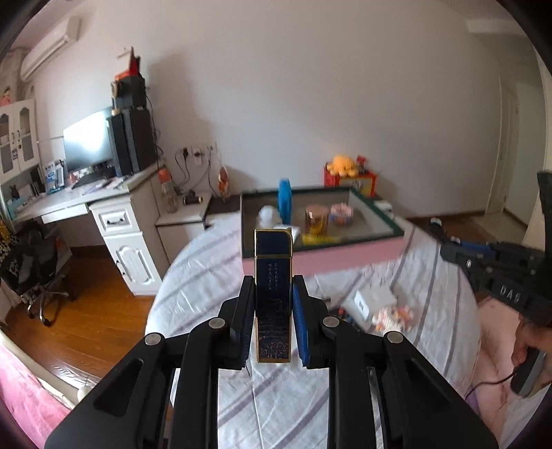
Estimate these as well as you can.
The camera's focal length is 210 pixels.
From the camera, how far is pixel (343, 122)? 1.280 m
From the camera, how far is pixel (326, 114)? 1.245 m
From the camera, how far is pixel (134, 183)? 0.864 m
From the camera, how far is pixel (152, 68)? 0.938 m
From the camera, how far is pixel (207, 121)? 1.188 m
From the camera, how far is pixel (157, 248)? 1.100 m
